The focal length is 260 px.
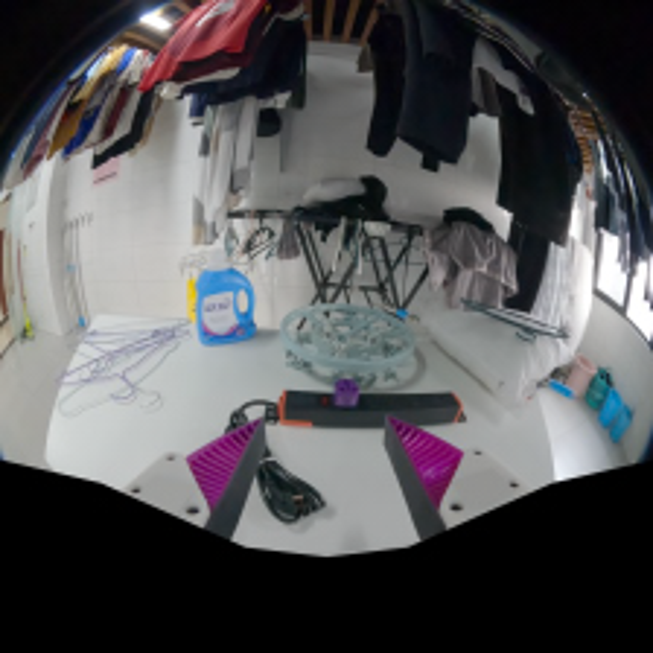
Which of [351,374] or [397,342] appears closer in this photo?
[351,374]

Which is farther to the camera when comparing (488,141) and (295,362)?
(488,141)

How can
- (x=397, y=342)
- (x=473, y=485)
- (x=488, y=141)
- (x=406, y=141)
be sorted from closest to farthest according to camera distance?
(x=473, y=485) < (x=406, y=141) < (x=397, y=342) < (x=488, y=141)

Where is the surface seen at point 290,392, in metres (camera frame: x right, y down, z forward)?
(-0.061, 0.111, 0.412)

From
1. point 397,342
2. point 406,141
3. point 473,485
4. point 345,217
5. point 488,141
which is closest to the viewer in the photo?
point 473,485

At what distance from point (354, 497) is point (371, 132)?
122.6cm

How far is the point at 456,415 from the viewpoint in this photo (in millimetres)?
404

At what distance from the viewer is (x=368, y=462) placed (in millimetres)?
338

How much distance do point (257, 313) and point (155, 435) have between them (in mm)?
1610

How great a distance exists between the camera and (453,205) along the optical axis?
1.53m

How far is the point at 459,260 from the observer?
3.449ft

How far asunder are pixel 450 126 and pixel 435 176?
1449mm

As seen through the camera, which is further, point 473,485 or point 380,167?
point 380,167

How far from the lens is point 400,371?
0.57 m

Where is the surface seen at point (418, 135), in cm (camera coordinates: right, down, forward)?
(14.6, -30.3, 30.1)

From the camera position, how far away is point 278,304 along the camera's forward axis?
1.86 meters

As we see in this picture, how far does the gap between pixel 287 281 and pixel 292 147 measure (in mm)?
939

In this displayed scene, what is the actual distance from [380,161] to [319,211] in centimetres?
65.3

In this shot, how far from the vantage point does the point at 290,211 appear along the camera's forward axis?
4.050 feet

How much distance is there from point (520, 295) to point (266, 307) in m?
1.75

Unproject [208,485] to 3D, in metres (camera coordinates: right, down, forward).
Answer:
(-0.046, 0.062, 0.076)

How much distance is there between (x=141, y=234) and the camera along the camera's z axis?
1456 mm

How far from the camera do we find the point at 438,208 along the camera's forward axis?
1543mm
